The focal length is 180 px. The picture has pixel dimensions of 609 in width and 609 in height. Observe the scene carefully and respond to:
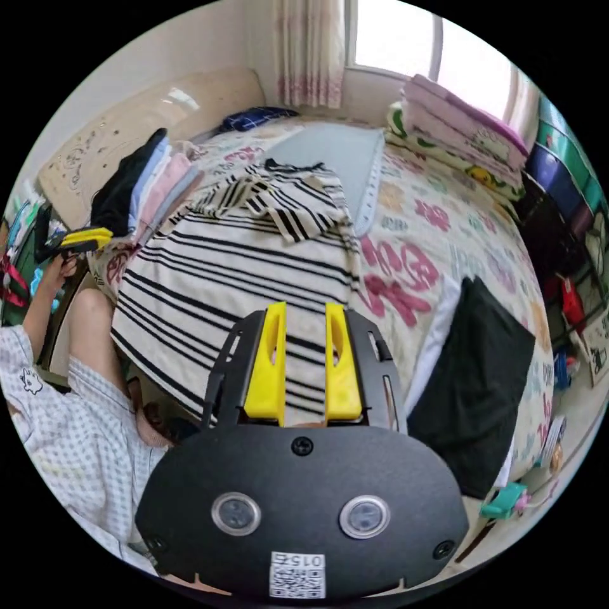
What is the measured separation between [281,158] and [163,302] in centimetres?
63.7

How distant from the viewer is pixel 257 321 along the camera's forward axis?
0.10 m

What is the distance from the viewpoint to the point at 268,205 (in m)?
0.40

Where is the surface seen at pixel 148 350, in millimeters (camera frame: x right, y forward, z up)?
(-303, 261, -78)

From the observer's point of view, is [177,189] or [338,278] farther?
[177,189]

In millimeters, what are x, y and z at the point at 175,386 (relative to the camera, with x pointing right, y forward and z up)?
(-222, 241, -130)

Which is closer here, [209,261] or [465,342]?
[465,342]

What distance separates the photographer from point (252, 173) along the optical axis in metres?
0.47

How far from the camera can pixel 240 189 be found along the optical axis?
0.39 metres

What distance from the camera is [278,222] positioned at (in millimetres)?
350

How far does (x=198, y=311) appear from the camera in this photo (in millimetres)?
294

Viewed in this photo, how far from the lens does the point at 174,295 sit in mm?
305

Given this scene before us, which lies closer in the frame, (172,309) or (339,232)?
(172,309)

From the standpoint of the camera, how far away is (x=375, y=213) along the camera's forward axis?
0.42 metres

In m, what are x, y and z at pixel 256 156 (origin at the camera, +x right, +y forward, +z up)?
(-0.208, 0.578, 0.646)

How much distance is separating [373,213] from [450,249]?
9.25 inches

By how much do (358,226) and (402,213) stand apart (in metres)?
0.18

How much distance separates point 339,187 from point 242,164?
44.7 cm

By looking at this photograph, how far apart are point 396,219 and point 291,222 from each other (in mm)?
291

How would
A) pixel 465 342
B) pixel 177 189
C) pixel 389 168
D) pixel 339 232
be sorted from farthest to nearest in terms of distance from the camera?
pixel 389 168, pixel 177 189, pixel 339 232, pixel 465 342

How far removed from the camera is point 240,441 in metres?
0.04

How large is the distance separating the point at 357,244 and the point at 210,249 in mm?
313

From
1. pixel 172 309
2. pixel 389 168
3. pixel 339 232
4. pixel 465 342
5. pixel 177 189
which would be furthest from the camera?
pixel 389 168
